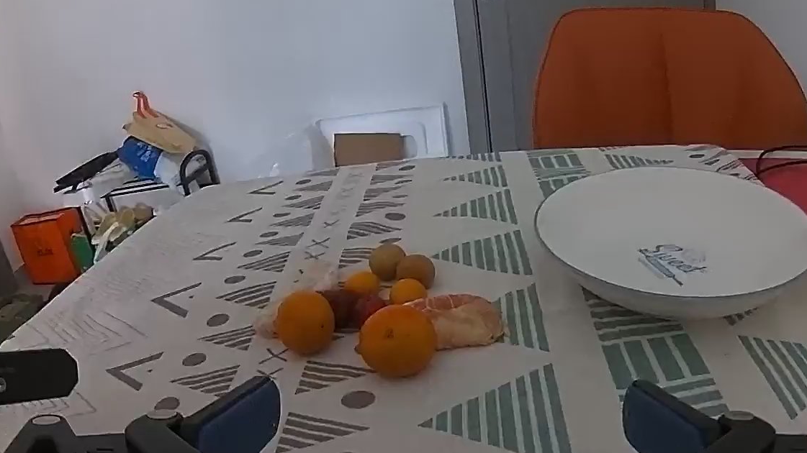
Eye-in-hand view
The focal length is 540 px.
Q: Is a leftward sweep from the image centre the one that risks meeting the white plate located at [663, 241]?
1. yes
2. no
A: 2
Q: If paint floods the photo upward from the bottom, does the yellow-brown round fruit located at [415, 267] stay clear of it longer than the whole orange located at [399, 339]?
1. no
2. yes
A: 2
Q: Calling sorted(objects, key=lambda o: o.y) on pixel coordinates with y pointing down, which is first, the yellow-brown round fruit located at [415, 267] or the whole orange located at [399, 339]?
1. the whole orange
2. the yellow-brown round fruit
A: 2
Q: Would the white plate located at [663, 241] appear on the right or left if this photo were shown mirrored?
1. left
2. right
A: 1
